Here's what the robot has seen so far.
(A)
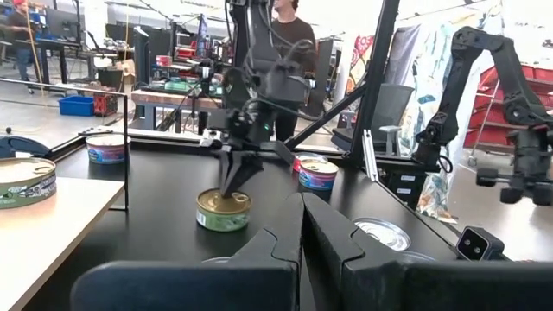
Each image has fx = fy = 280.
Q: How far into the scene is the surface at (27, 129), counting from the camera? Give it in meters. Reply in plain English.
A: Close to 3.3 m.
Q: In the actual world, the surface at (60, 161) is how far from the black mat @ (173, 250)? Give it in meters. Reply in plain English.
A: Roughly 0.4 m in a straight line.
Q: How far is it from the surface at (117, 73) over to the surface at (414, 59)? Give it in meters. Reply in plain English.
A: It comes to 3.9 m.
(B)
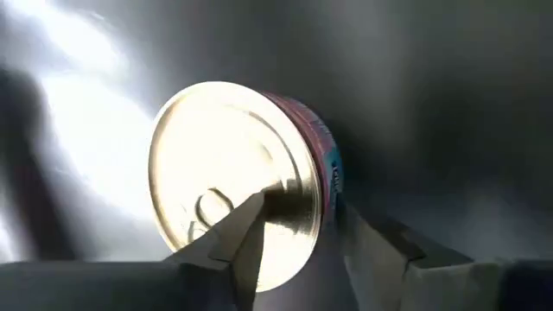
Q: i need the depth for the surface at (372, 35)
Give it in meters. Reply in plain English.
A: Maybe 0.1 m.
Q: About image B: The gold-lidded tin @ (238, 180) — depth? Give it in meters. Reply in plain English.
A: Roughly 0.1 m.
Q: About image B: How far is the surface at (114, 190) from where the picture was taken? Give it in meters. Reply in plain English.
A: Roughly 0.2 m.
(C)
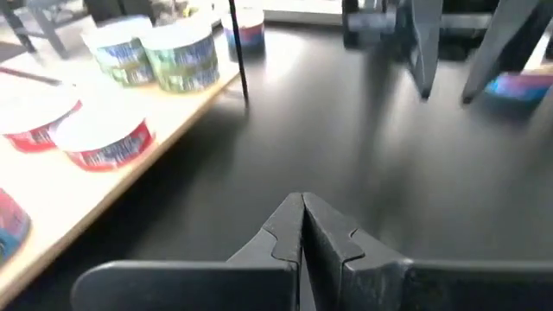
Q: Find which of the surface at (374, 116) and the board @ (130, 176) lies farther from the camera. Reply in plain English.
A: Farther: the surface at (374, 116)
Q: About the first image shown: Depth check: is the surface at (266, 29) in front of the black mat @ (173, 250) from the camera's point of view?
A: no
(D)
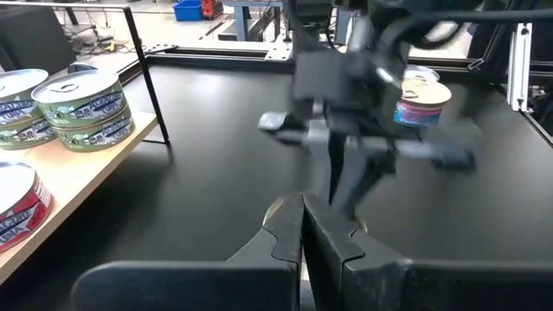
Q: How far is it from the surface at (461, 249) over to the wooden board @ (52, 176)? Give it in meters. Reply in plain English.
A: The distance is about 0.4 m.
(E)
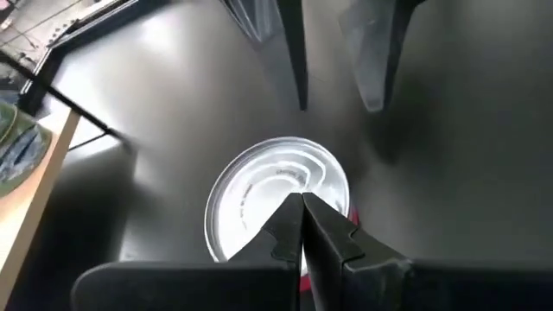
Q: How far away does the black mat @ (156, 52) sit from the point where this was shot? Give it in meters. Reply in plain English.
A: It's 0.4 m away.
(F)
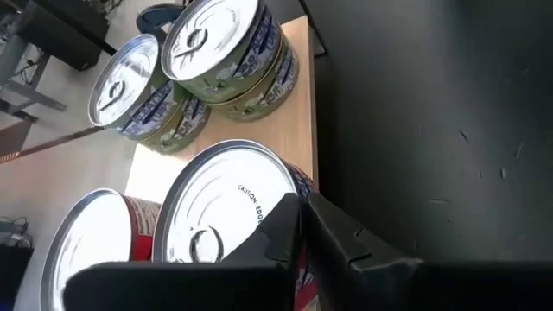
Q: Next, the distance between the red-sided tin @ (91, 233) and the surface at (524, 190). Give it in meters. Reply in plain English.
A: It comes to 0.3 m.
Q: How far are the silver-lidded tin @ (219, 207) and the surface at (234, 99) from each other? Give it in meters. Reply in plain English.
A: It's about 0.1 m.
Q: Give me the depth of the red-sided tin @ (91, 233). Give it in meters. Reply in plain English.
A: I'd say 0.2 m.
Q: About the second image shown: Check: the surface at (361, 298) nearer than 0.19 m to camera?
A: yes
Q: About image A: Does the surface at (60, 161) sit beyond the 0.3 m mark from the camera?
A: yes
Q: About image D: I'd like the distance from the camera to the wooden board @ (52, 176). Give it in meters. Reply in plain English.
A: That's 0.3 m.
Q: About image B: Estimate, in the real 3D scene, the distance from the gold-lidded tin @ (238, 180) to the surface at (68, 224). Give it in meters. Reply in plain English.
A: 0.2 m
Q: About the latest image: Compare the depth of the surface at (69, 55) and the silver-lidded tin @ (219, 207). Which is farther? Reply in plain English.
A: the surface at (69, 55)
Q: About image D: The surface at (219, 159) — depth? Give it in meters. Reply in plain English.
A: 0.4 m.
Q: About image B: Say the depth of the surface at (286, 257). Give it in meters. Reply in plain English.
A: The surface at (286, 257) sits about 0.1 m away.
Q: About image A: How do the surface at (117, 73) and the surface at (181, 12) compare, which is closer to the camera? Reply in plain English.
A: Looks like the surface at (181, 12).
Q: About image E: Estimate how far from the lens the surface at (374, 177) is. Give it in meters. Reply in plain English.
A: I'd say 0.2 m.
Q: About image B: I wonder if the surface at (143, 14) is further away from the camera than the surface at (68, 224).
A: no
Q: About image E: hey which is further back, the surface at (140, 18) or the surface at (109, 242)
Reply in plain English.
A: I think the surface at (140, 18).
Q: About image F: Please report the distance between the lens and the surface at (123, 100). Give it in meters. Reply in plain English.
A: Roughly 0.2 m from the viewpoint.
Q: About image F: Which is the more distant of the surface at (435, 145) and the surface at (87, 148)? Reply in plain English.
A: Farther: the surface at (87, 148)
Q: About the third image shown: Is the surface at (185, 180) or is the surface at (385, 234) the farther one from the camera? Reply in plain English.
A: The farther one is the surface at (185, 180).
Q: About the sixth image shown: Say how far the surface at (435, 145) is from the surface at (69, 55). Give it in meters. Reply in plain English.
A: 3.5 m
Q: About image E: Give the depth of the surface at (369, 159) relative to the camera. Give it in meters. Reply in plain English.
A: It's about 0.2 m away.
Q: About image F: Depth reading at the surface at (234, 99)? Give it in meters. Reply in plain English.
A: Close to 0.2 m.
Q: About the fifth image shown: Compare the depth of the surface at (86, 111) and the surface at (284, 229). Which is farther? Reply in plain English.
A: The surface at (86, 111), I'd say.
